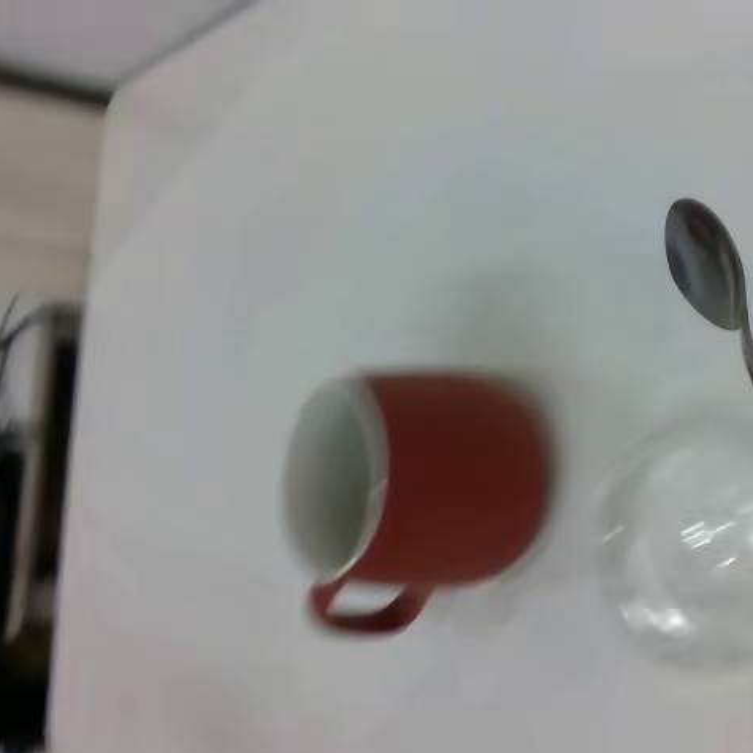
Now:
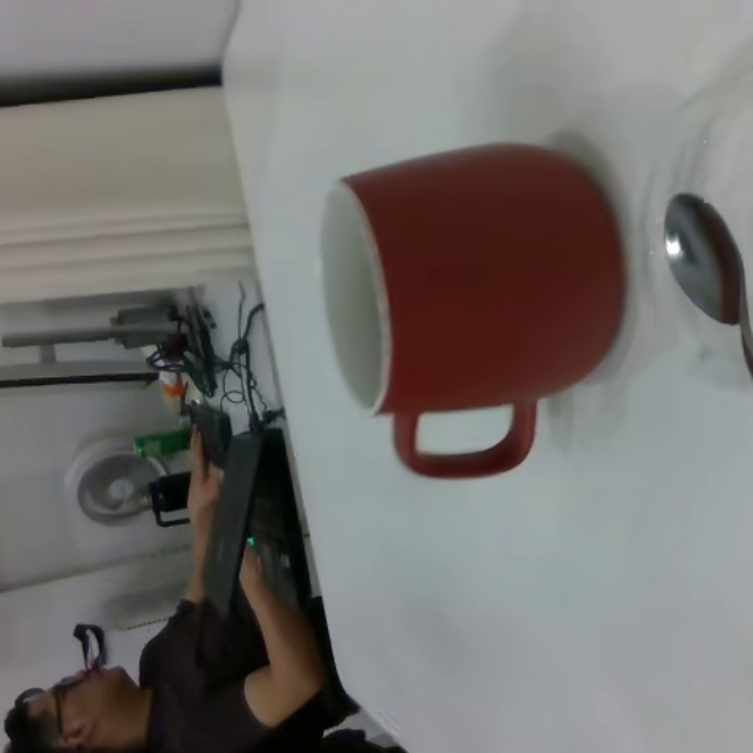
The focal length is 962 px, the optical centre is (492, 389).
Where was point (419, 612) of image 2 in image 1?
[203, 702]
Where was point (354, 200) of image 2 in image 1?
[372, 405]
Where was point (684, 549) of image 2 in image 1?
[541, 734]
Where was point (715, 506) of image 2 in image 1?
[583, 710]
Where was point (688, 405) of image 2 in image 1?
[580, 625]
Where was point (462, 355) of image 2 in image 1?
[422, 550]
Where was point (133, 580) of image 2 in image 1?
out of view
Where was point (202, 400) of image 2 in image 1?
out of view
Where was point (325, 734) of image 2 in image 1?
out of view
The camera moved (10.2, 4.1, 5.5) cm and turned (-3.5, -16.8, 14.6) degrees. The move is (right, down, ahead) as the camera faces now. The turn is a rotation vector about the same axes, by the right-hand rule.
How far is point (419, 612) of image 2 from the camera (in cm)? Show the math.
Same point in image 1: (203, 702)
Lens distortion: small
Without the rotation = (203, 702) rotated by (3.5, 16.8, -14.6) degrees = (569, 654)
Disparity in x = 569 - 419 = 150 px
Pixels from centre = 569 - 492 = 77 px
Depth = (focal length * move right - pixels from centre * move ahead) / disparity = (962 * 10.2 - 77 * 5.5) / 150 = (9812.4 - 423.5) / 150 = 9388.9 / 150 = 62.6 cm
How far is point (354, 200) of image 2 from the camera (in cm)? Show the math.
Same point in image 1: (372, 405)
Lens distortion: small
Without the rotation = (372, 405) rotated by (3.5, 16.8, -14.6) degrees = (654, 340)
Disparity in x = 654 - 354 = 300 px
Pixels from centre = 654 - 492 = 162 px
Depth = (focal length * move right - pixels from centre * move ahead) / disparity = (962 * 10.2 - 162 * 5.5) / 300 = (9812.4 - 891) / 300 = 8921.4 / 300 = 29.7 cm
